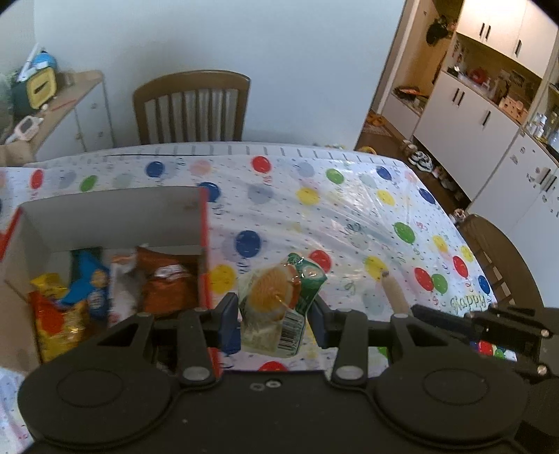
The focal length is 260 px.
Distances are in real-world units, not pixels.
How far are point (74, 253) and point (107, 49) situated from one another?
0.947m

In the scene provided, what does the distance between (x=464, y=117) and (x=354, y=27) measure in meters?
1.463

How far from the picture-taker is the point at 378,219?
1.508 feet

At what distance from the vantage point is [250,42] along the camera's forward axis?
831 mm

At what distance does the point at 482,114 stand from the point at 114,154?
7.653ft

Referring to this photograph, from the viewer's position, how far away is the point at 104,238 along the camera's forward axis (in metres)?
0.305

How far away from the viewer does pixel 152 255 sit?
0.274 m

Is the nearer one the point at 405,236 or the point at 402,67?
the point at 405,236

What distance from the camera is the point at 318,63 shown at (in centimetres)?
94.8

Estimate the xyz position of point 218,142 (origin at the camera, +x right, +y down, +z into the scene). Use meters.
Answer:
(-0.121, -0.207, 0.529)

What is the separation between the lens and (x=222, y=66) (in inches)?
35.22

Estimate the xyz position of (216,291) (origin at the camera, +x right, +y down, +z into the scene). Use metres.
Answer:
(-0.074, 0.068, 0.322)

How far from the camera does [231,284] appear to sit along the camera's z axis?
0.332 metres

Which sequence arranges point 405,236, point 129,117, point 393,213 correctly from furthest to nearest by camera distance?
point 129,117
point 393,213
point 405,236

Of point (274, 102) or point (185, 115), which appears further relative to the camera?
point (274, 102)

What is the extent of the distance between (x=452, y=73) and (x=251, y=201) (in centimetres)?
249.7

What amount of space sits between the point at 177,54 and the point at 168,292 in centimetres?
100.1

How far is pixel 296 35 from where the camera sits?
0.829 metres

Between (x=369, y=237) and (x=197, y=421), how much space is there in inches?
16.70

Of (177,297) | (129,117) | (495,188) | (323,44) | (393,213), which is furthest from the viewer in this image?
(495,188)

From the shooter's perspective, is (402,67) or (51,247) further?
(402,67)

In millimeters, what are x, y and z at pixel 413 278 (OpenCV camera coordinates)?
(228, 66, 383)

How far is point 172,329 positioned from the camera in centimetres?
8.8
